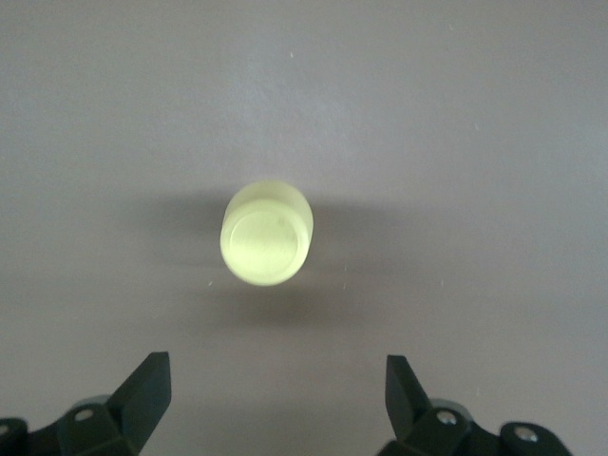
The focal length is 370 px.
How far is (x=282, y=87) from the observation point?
29.6cm

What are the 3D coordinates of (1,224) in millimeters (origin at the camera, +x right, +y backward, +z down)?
(-254, -303, -4)

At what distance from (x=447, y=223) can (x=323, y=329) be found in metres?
0.145

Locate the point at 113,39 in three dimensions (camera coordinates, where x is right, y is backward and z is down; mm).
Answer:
(-151, -284, -149)

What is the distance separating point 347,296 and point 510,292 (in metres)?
0.151

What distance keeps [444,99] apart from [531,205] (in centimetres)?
12.3

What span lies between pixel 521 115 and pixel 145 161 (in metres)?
0.317

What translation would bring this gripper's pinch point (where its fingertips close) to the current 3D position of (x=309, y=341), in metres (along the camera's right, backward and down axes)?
(0.013, -0.169, 0.042)

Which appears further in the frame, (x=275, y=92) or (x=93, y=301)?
(x=93, y=301)

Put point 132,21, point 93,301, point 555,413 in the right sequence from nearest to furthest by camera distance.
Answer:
1. point 132,21
2. point 93,301
3. point 555,413

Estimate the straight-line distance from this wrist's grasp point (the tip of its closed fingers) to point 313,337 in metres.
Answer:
0.174

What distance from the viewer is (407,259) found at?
325mm

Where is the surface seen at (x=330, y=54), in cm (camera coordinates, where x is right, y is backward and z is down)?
(1.9, -29.4, -14.1)

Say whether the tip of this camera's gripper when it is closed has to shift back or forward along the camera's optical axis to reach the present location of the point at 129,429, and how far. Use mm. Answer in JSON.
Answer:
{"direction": "back", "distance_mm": 48}

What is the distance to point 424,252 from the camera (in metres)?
0.324

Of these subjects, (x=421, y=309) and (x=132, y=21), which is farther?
(x=421, y=309)

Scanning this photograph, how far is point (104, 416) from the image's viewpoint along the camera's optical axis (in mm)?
107

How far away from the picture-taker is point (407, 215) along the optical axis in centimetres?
31.8

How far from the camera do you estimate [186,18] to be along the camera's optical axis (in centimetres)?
28.4

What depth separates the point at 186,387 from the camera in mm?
334

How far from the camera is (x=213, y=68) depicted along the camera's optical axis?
11.48 inches

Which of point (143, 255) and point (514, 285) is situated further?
point (514, 285)

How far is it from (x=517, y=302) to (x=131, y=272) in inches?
13.65

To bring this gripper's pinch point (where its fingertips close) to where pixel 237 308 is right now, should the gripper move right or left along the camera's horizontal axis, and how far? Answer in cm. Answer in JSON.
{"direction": "left", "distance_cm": 5.0}

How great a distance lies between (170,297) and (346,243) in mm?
160

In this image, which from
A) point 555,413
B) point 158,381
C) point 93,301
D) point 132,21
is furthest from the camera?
point 555,413

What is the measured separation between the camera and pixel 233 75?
11.54 inches
